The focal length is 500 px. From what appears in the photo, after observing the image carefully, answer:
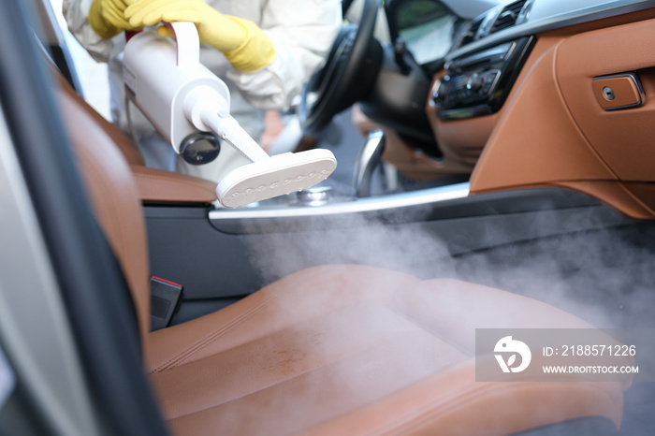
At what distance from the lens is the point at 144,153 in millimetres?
1285

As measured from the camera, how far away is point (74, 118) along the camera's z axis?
0.38 metres

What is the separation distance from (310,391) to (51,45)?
2.50 feet

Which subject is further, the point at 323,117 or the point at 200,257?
the point at 323,117

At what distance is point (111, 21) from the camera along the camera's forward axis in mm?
909

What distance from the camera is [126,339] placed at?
0.32 m

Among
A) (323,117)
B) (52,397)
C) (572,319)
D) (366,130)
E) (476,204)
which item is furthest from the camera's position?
(366,130)

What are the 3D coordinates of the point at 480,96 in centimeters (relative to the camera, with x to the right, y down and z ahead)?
(34, -27, 111)

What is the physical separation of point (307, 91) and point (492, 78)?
638 mm

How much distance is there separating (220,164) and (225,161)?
0.05 ft

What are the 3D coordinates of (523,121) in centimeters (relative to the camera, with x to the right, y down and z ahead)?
(39, -19, 98)

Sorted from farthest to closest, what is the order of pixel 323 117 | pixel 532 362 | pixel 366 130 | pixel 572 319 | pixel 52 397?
pixel 366 130
pixel 323 117
pixel 572 319
pixel 532 362
pixel 52 397

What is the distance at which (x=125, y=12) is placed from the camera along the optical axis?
0.83 meters

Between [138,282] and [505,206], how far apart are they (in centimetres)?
83

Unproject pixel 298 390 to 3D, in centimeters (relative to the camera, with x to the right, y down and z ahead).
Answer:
(-4, 22, 63)

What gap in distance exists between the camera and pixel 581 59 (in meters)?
0.85

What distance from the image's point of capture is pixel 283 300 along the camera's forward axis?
0.83 meters

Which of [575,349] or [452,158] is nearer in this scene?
[575,349]

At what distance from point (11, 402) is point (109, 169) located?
0.17 metres

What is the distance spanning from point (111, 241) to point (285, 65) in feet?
2.59

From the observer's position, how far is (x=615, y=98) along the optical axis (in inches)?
32.2

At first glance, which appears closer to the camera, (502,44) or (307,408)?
(307,408)

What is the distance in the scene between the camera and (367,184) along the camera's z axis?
1.28 m
